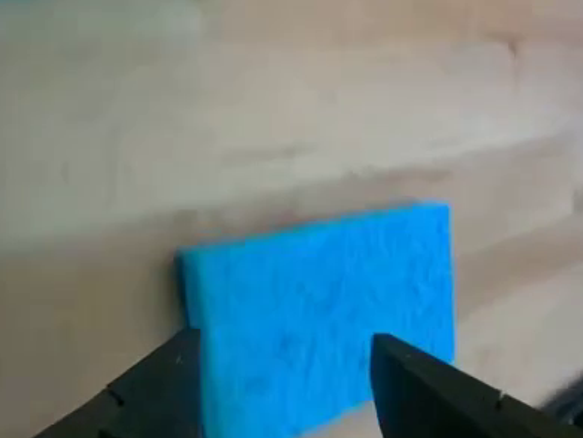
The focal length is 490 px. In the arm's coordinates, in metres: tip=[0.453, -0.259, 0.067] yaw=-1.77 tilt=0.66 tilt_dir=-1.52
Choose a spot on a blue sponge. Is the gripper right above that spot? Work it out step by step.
Blue sponge: at (296, 292)
Going straight down, the gripper lands at: (196, 309)
Gap right in the image ~ 0.035 m
Gap up in the image ~ 0.001 m
Image right, in the arm's axes = (cos(yaw), sin(yaw)) = (cos(-1.77), sin(-1.77)) = (-0.198, -0.980)
Image up, in the arm's axes = (-sin(yaw), cos(yaw)) = (0.980, -0.198)
Move = gap right * image right + gap up * image up = 0.035 * (-0.198, -0.980) + 0.001 * (0.980, -0.198) = (-0.006, -0.034) m
Goal = tip + move = (0.453, -0.259) + (-0.006, -0.034) = (0.447, -0.293) m
Distance to move = sqrt((-0.006)**2 + (-0.034)**2) = 0.035 m
Lined up (within 0.02 m)? 0.035 >= 0.02, so no
